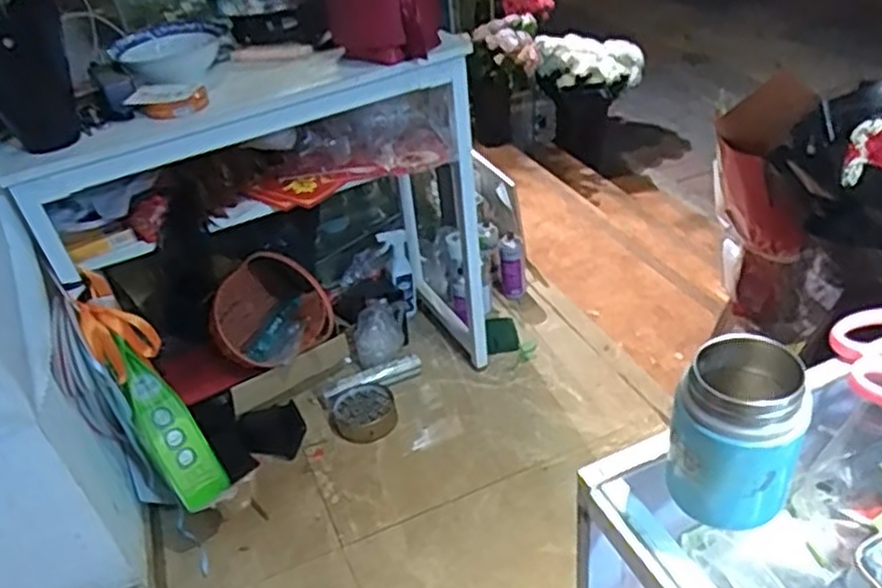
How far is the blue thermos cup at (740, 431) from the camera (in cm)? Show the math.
Edge pixels: (740, 333), (740, 530)
Physical size ≈ 11.6 cm
Apparent size = 530 - 333 = 197 px
Focal length ≈ 730 px
Depth = focal length · physical size / apparent size = 730 · 11.6 / 197 = 43.0 cm
